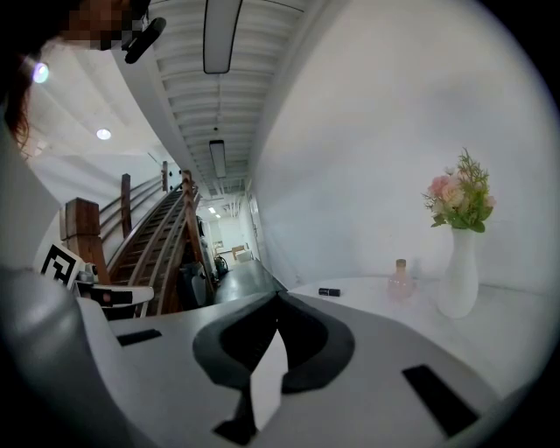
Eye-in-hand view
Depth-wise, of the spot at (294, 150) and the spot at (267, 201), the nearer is the spot at (294, 150).
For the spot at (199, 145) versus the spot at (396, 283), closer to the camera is the spot at (396, 283).
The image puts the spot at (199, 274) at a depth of 1634 millimeters.
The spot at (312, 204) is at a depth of 888 millimeters.
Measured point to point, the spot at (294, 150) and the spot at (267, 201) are 989 millimeters apart.
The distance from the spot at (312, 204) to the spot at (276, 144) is 783 millimeters.
